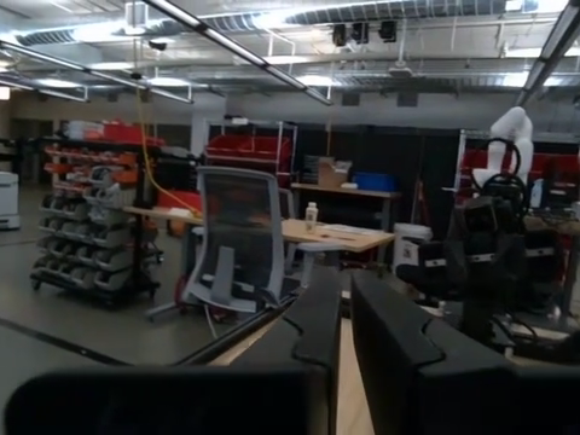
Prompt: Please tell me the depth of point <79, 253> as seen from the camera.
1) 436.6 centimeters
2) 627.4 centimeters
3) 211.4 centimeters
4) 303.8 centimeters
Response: 4)

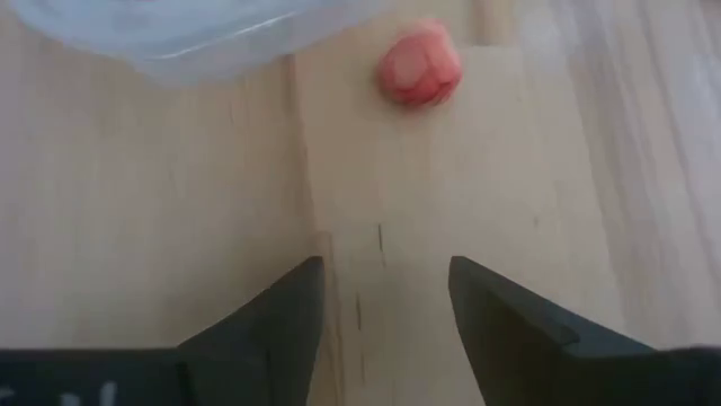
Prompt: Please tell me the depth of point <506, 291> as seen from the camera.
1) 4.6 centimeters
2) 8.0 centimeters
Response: 2)

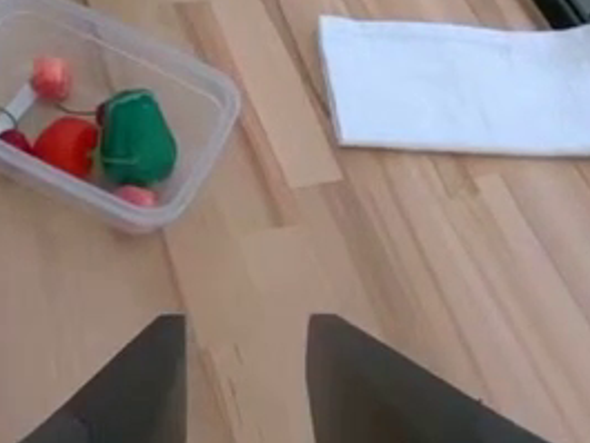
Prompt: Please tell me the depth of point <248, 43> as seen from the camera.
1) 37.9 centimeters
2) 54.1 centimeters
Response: 2)

